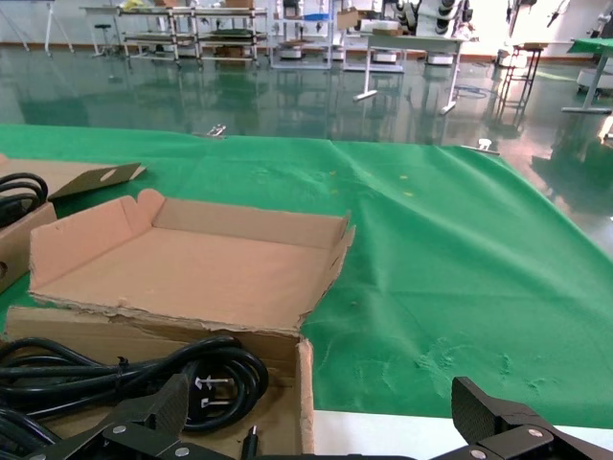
I need the actual distance from the surface at (320, 69) to the surface at (341, 433), not the on-screen one. Measure in feet. Roughly is fine. Digits only.

16

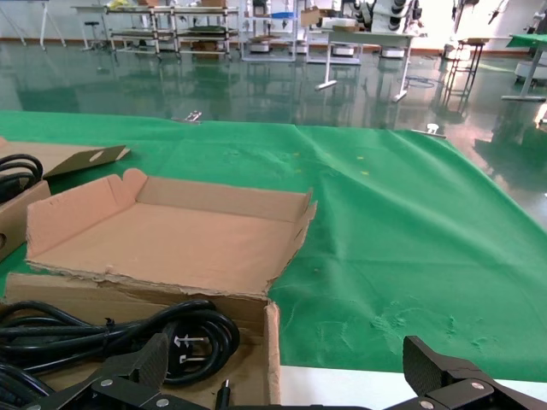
I need the actual distance from the surface at (158, 76) to the open lid @ (171, 243), not the on-screen one. Measure in feet. Roughly is fine. Digits only.

14

